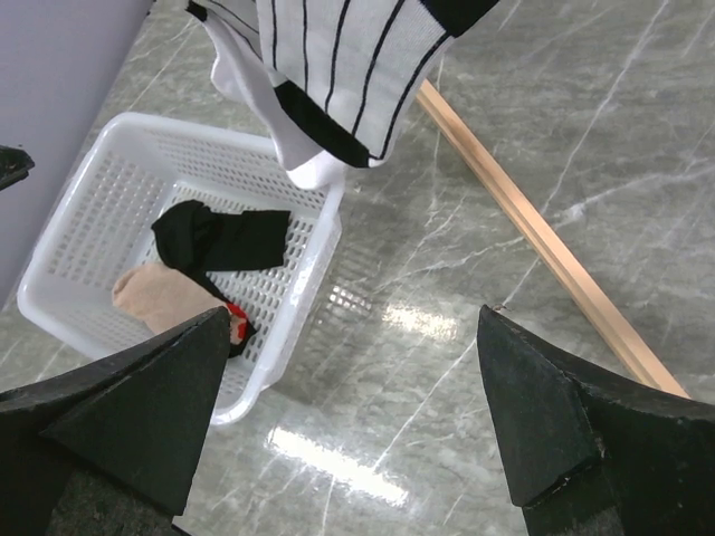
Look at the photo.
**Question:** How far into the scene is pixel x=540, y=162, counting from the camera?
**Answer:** 17.8 inches

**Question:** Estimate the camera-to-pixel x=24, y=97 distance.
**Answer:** 26.2 inches

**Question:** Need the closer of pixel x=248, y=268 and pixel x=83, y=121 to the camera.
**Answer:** pixel x=248, y=268

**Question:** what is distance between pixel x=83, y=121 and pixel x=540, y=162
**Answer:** 29.3 inches

